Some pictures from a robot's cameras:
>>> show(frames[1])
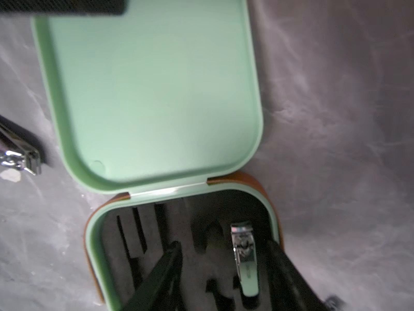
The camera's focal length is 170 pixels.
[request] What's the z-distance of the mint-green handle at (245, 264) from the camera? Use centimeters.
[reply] The mint-green handle at (245, 264) sits about 10.4 centimetres away.
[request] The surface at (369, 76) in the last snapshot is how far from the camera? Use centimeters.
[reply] Its depth is about 9.4 centimetres.
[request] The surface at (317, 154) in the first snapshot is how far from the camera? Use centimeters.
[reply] 10.4 centimetres, roughly.
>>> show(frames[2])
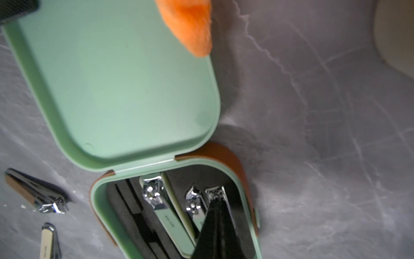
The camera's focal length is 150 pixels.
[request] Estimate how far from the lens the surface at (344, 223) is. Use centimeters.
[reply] 9.4 centimetres, roughly.
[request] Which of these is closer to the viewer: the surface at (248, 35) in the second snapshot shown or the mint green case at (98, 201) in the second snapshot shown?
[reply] the surface at (248, 35) in the second snapshot shown
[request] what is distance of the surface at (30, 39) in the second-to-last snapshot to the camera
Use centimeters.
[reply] The depth is 9.8 centimetres.
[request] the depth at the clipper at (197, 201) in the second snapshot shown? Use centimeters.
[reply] Depth: 9.5 centimetres.
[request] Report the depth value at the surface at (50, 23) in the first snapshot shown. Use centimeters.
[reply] 9.3 centimetres from the camera.
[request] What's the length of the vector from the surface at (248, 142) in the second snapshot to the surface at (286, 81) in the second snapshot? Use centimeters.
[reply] Around 3.4 centimetres, point to point.
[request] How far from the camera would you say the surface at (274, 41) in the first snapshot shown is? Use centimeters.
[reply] Around 9.3 centimetres.
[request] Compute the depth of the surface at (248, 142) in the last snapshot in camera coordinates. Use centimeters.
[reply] Approximately 8.2 centimetres.
